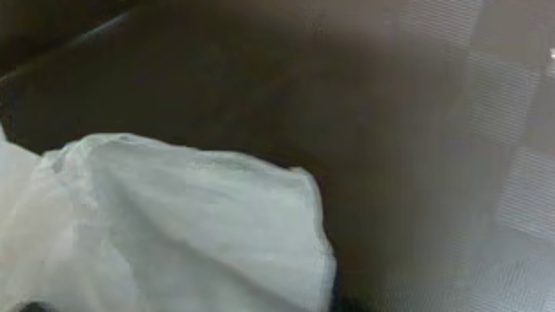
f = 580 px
distance from camera to the surface at (x=325, y=13) - 102 mm
distance from camera to the surface at (x=222, y=61) - 102 mm
distance from camera to the surface at (x=84, y=302) - 81 mm
distance from camera to the surface at (x=220, y=199) - 91 mm
distance from camera to the surface at (x=109, y=48) - 103 mm
distance from camera to the surface at (x=109, y=38) - 103 mm
